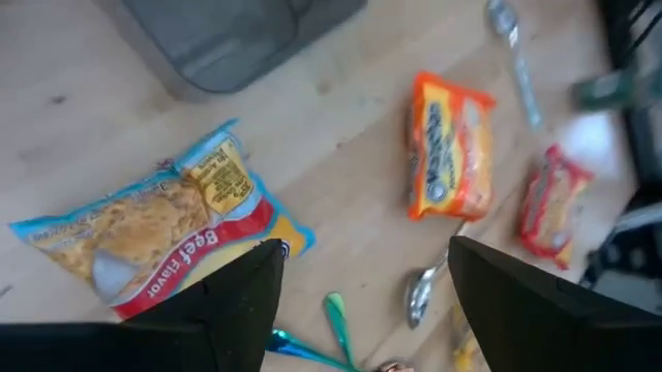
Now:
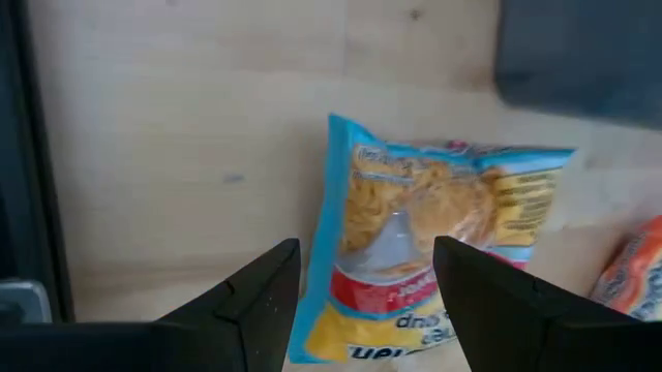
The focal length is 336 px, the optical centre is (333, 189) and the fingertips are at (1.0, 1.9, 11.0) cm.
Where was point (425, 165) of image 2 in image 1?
[101, 211]
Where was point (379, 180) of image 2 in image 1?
[62, 246]
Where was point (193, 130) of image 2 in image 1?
out of view
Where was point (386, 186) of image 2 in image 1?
[71, 246]
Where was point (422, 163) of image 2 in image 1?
[97, 212]
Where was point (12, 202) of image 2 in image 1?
out of view
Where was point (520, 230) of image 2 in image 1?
[227, 197]
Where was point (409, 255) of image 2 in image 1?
[134, 271]
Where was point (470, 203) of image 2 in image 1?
[167, 207]
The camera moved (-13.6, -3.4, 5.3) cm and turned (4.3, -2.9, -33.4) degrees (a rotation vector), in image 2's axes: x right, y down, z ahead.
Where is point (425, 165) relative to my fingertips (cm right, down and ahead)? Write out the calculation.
In image 1: (101, 211)
Lens distortion: small
With the camera's turn undone = (101, 211) rotated by (-4.3, 2.9, 33.4) degrees = (144, 112)
Disparity in x = 144 - 425 = -281 px
Pixels from centre = 144 - 333 = -189 px
Depth = (focal length * move right - pixels from centre * move ahead) / disparity = (336 * (-13.6) - (-189) * 5.3) / (-281) = (-4569.6 - (-1001.7)) / (-281) = -3567.9 / (-281) = 12.7 cm
Right of the camera = (x - centre x) * depth / focal length = (425 - 333) * 12.7 / 336 = 3.5 cm
Down from the camera = (y - centre y) * depth / focal length = (165 - 189) * 12.7 / 336 = -0.9 cm
Offset = (right, down, depth) - fingertips = (3.5, -0.9, 12.7) - (1.0, 1.9, 11.0) = (2.5, -2.8, 1.7) cm
Is that point where the fingertips would close? no
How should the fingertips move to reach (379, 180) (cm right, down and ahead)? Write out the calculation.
In image 1: (62, 246)
Lens distortion: small
With the camera's turn undone = (62, 246) rotated by (-4.3, 2.9, 33.4) degrees = (95, 119)
Disparity in x = 95 - 379 = -284 px
Pixels from centre = 95 - 333 = -238 px
Depth = (focal length * move right - pixels from centre * move ahead) / disparity = (336 * (-13.6) - (-238) * 5.3) / (-284) = (-4569.6 - (-1261.4)) / (-284) = -3308.2 / (-284) = 11.6 cm
Right of the camera = (x - centre x) * depth / focal length = (379 - 333) * 11.6 / 336 = 1.6 cm
Down from the camera = (y - centre y) * depth / focal length = (180 - 189) * 11.6 / 336 = -0.3 cm
Offset = (right, down, depth) - fingertips = (1.6, -0.3, 11.6) - (1.0, 1.9, 11.0) = (0.6, -2.2, 0.6) cm
Is that point where the fingertips would close? no
